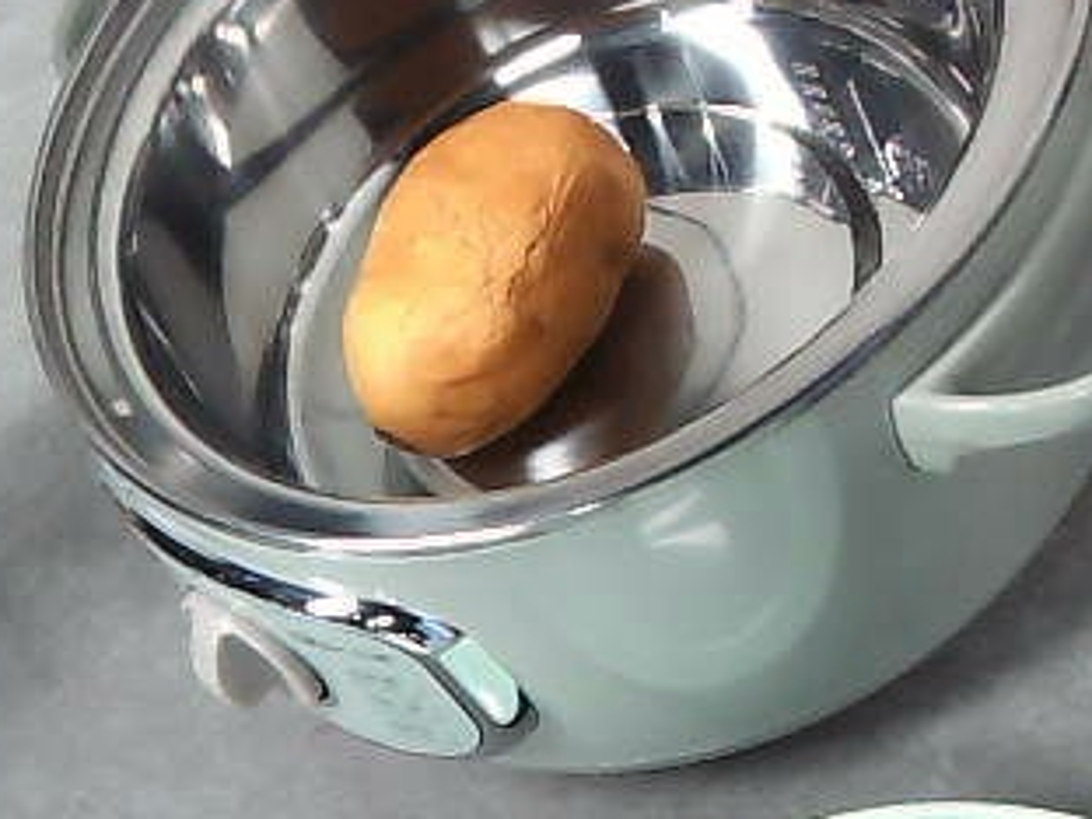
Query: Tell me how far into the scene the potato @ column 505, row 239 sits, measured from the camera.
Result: ~36.4cm
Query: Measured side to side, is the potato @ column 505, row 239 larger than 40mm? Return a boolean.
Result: True
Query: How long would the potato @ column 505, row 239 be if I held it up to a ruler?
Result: ~8.7cm
